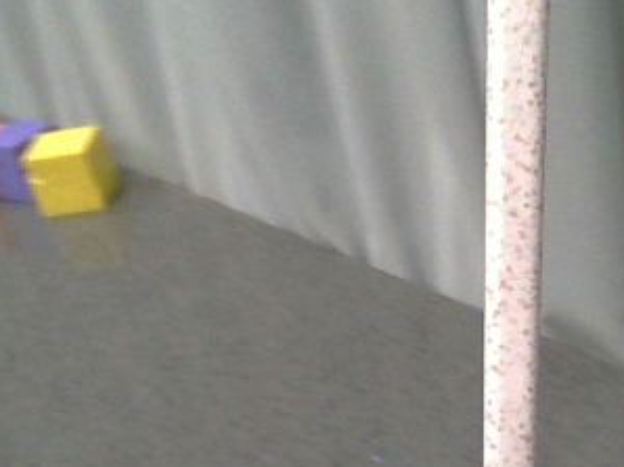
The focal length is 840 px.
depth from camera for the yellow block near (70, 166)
The depth is 787 millimeters.
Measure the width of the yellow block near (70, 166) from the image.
That'd be about 82 millimeters.
